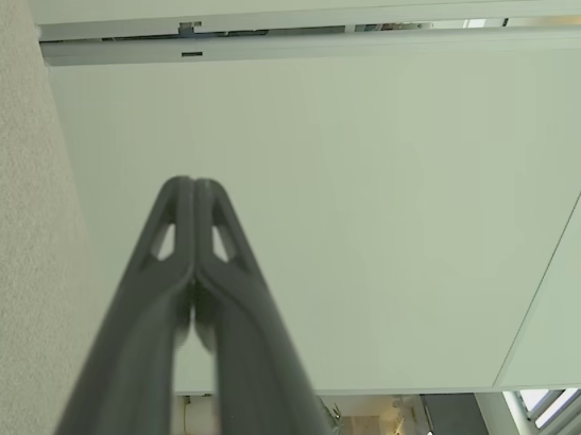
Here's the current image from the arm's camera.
Of point (383, 189) and point (544, 291), the one sitting further away is point (544, 291).
The photo places point (482, 70) at a depth of 0.907 m.
As far as I can tell, point (186, 69) is 0.840 m from the camera.
Along the camera's viewing axis, point (540, 226) is 1.155 m out.
